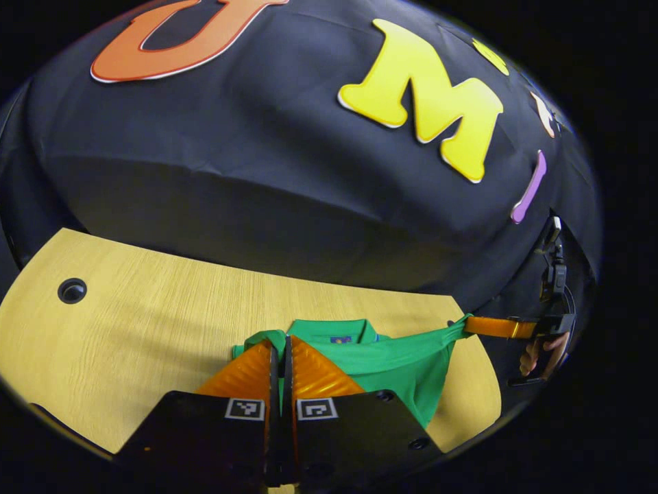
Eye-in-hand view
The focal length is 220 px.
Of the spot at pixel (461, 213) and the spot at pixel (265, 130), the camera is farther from the spot at pixel (461, 213).
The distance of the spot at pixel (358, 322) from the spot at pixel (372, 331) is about 35 millimeters.
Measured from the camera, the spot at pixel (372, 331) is 396 millimeters away.
